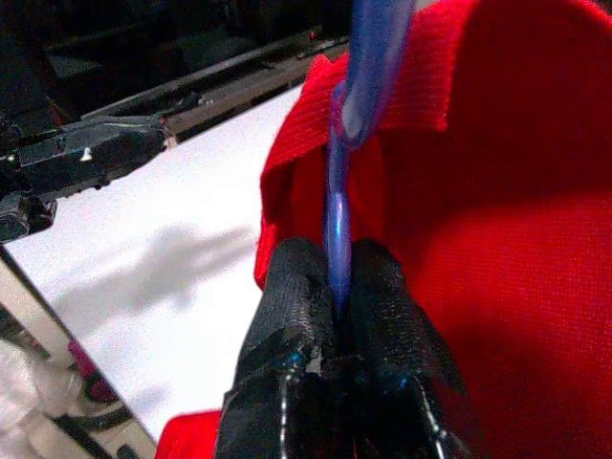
The surface at column 206, row 337 has a depth from the camera of 0.330 m.
The depth of the surface at column 178, row 411 is 0.276 m.
The surface at column 29, row 176 and the surface at column 191, row 309 differ in depth, and the closer of them is the surface at column 29, row 176.
Between the surface at column 394, row 212 and the surface at column 206, row 346, the one lying at greater depth is the surface at column 206, row 346.
The range from the camera to the surface at column 160, row 299 is 0.378 m.
In the real scene, the surface at column 206, row 337 and the surface at column 29, row 176 are separated by 0.193 m, point to point.
The estimated distance from the surface at column 178, row 411 to the surface at column 191, row 309 is 0.103 m.
